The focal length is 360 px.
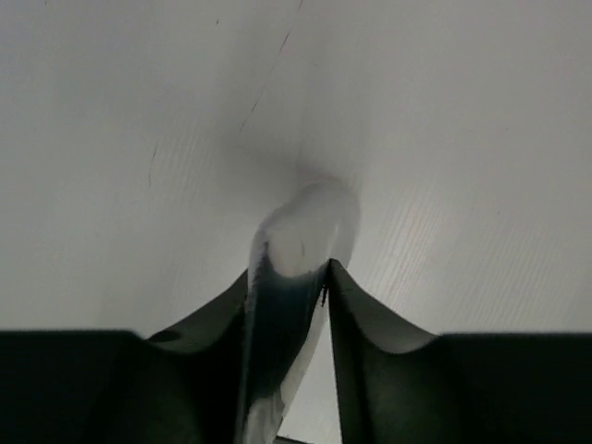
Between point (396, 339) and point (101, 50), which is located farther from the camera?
point (101, 50)

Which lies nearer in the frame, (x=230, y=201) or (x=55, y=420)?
(x=55, y=420)

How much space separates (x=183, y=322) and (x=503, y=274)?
0.272 metres

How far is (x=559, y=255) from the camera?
0.278 m

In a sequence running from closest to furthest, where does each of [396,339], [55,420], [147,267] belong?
[55,420] → [396,339] → [147,267]

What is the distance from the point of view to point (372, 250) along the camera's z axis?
27.5cm

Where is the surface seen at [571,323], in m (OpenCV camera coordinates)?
(0.222, 0.080, 0.292)

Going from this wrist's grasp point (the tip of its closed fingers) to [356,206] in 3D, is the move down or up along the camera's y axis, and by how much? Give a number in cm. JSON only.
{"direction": "up", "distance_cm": 3.1}

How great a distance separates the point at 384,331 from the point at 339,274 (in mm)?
49

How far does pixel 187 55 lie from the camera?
24.2cm

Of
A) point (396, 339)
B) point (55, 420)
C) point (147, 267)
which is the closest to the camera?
point (55, 420)

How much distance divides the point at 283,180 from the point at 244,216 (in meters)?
0.039

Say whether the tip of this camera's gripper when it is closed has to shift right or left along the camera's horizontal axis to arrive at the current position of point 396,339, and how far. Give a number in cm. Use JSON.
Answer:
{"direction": "right", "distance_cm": 2.1}

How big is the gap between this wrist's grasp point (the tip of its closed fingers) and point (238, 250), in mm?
131

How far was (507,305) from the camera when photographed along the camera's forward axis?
0.942 ft

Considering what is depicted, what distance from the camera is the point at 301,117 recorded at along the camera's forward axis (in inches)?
9.92

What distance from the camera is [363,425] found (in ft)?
0.228

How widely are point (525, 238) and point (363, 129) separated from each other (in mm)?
151

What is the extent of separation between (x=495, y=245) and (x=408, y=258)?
0.068 meters

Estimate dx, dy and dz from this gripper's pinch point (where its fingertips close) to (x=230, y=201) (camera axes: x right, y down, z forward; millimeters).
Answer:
(-48, -35, 115)

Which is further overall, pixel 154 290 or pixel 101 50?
pixel 154 290

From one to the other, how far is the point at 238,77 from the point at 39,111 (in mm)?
140

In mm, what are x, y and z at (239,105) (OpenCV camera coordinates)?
(-42, -82, 249)

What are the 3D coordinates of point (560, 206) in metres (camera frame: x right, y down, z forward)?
(0.196, -0.014, 0.269)

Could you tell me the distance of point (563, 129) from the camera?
0.257 m

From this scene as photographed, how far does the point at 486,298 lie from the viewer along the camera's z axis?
11.23 inches

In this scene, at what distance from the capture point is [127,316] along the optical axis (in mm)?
284
